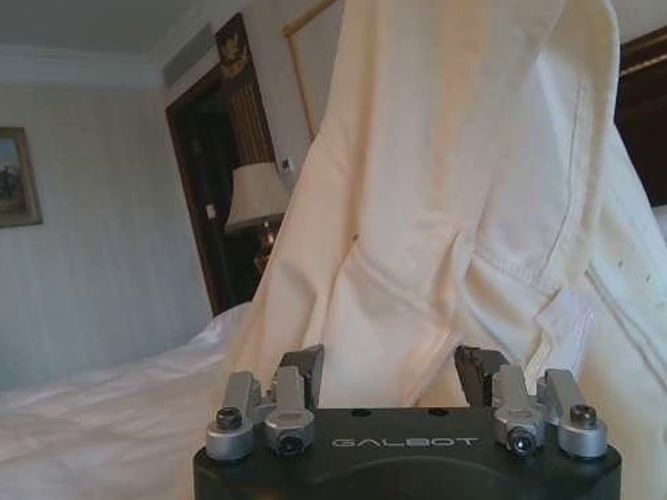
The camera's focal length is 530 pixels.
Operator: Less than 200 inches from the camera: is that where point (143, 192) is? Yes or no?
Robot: yes
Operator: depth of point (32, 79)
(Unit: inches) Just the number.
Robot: 136.5
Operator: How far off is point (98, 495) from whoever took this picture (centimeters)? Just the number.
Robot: 51.5
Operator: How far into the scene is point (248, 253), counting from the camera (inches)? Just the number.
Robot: 158.4
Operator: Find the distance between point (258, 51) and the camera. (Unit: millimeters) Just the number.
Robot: 3039
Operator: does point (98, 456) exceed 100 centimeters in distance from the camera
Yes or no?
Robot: no
